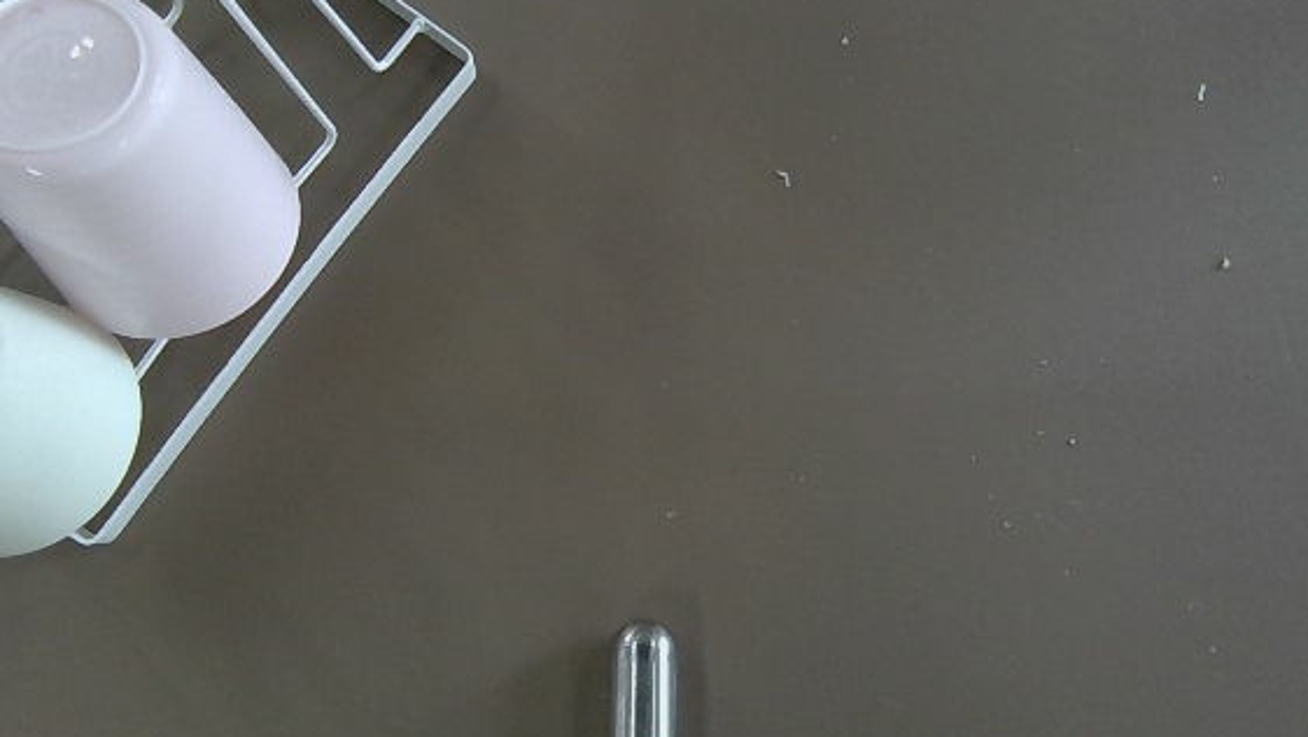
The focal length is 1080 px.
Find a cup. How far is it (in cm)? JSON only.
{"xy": [145, 192], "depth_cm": 26.9}
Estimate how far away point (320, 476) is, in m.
0.404
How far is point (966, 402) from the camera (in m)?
0.417
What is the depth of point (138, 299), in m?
0.299
